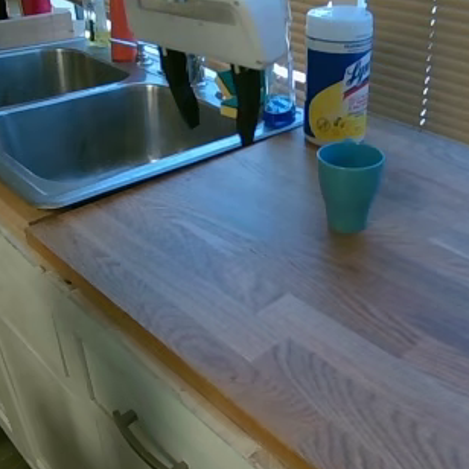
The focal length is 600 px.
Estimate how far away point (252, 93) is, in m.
0.609
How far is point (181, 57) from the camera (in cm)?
64.8
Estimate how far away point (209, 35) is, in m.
0.577
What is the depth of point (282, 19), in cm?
54.8
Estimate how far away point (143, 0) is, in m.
0.617
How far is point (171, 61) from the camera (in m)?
0.648
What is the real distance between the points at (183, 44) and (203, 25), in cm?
4.3
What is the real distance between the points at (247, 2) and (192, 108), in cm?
19.2
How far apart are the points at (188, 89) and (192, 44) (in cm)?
7.7
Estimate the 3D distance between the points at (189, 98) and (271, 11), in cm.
17.6
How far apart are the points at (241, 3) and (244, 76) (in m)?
0.082
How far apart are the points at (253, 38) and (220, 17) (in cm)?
4.8
